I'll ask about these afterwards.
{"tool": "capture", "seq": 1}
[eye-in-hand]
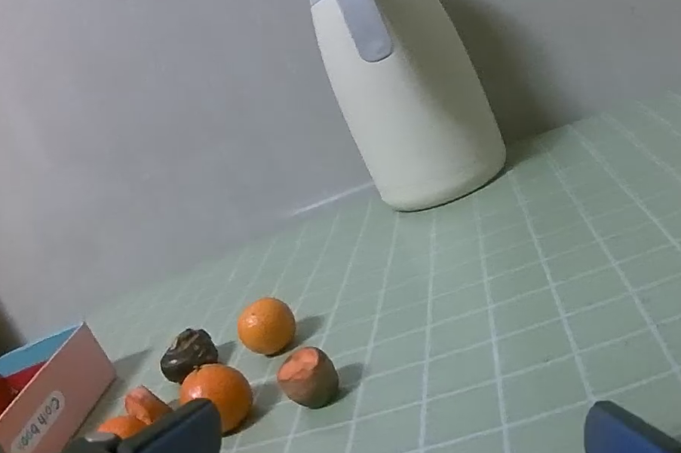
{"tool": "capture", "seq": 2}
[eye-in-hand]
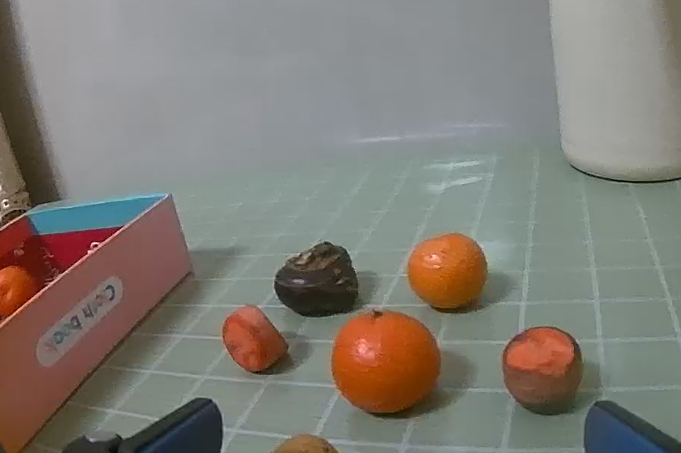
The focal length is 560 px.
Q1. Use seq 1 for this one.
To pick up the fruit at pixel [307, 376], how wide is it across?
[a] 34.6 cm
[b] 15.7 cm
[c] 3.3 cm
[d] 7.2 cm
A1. c

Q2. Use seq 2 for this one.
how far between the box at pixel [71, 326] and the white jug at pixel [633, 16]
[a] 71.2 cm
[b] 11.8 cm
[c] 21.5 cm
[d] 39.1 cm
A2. d

